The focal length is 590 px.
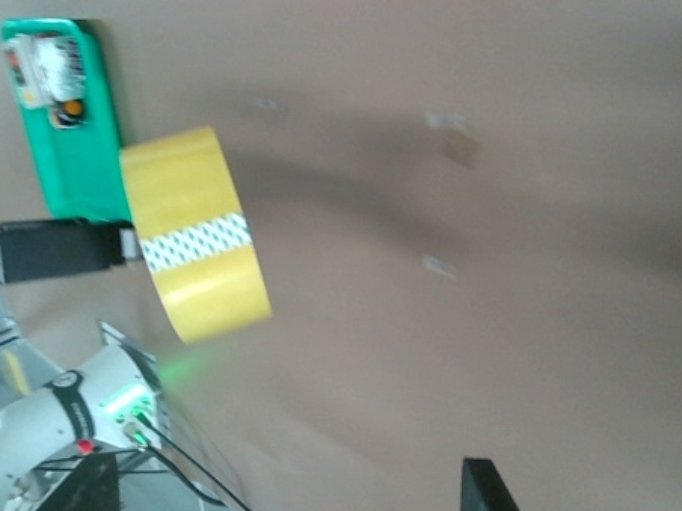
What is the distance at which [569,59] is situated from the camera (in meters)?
0.39

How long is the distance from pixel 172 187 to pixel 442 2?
0.26 metres

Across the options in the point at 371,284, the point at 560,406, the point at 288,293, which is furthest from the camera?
the point at 288,293

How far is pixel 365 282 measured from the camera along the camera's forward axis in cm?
59.8

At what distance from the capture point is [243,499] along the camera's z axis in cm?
100.0

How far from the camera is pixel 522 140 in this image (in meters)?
0.43

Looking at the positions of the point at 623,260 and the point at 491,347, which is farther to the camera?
the point at 491,347

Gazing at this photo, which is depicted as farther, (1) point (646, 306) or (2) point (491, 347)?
(2) point (491, 347)

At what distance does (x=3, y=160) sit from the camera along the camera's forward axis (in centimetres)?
116.6

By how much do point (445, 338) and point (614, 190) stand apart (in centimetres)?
21.6

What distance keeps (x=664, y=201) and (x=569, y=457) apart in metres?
0.25

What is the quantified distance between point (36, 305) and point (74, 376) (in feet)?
1.44

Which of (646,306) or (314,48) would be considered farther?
(314,48)

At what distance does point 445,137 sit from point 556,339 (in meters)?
0.19

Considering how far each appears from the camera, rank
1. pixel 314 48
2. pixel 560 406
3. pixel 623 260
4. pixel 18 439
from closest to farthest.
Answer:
1. pixel 623 260
2. pixel 560 406
3. pixel 314 48
4. pixel 18 439

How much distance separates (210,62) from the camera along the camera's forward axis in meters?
0.63

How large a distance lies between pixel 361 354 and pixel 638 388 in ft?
0.94

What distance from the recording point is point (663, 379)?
1.397 feet

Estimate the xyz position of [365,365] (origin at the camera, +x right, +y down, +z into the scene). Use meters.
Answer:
(0.027, 0.121, 0.645)

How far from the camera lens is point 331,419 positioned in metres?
0.73

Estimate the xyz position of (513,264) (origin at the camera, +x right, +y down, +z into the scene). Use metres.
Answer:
(0.140, 0.007, 0.475)

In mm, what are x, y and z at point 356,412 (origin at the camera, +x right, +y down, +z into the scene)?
(19, 185, 690)

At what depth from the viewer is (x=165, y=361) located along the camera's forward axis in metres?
1.00
